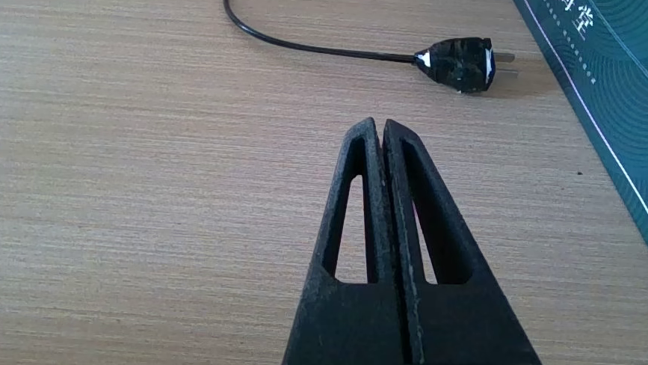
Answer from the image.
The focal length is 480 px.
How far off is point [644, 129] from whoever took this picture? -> 22.0 cm, roughly.
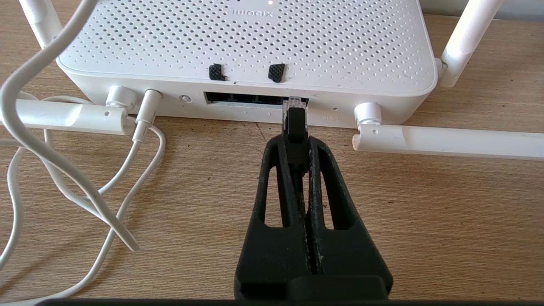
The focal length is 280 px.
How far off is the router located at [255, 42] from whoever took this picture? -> 14.1 cm, roughly.
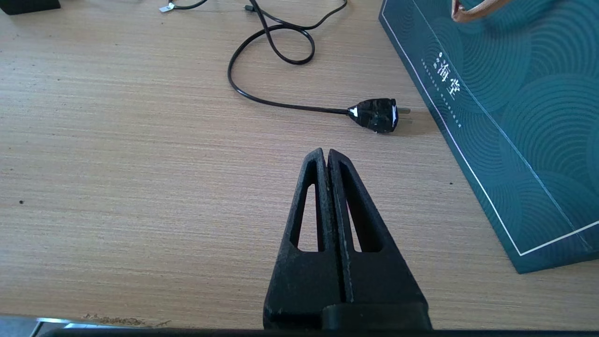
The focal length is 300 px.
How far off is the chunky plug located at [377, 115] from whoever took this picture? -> 26.3 cm, roughly.
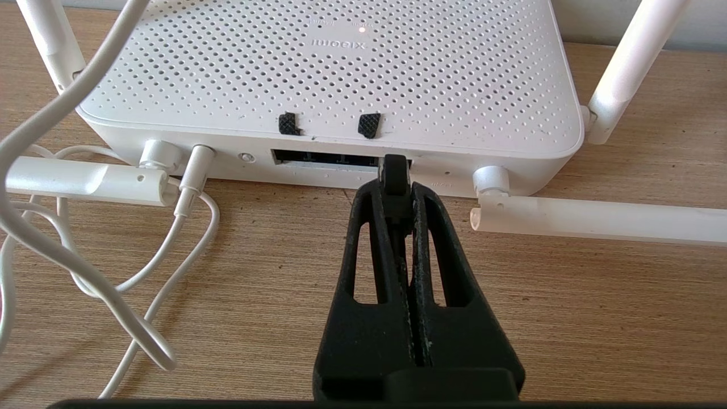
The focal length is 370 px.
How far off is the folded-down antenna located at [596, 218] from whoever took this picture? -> 13.3 cm, roughly.
